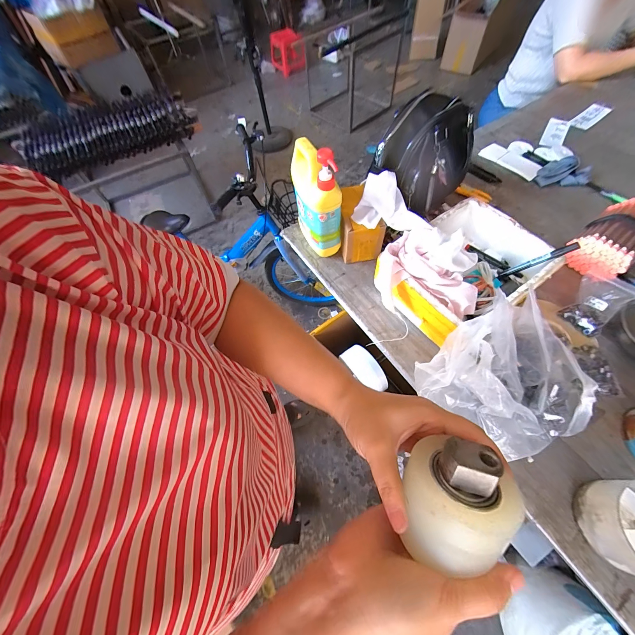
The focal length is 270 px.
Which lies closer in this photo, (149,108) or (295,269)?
(295,269)

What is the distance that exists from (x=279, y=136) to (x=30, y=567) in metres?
2.43

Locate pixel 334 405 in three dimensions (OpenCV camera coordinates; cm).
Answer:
(1.6, 8.2, 25.4)

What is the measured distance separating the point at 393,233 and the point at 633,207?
529 mm

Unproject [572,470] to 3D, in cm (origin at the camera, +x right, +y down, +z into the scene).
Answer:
(40.9, 24.5, 43.6)

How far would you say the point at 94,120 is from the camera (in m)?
1.36

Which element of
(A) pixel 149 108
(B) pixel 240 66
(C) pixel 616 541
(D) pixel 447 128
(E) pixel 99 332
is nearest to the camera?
(E) pixel 99 332

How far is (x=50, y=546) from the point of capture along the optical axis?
0.13 meters

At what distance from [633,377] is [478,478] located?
1.947 ft

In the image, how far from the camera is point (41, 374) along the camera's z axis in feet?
0.47

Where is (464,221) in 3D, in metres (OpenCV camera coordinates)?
(0.335, -0.218, 0.620)

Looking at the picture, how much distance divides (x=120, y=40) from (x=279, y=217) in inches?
83.89

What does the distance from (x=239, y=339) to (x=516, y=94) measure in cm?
171.5

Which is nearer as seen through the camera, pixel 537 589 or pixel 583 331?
pixel 583 331

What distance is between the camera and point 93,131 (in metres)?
1.38

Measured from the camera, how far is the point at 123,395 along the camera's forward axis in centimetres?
16.8

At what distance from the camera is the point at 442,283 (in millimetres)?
505

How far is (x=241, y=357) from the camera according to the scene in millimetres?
310

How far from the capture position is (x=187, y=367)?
0.21 metres

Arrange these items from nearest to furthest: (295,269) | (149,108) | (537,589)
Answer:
(537,589), (295,269), (149,108)

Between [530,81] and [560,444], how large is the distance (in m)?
1.53

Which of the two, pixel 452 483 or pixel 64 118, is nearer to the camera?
pixel 452 483

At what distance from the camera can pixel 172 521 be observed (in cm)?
16.9
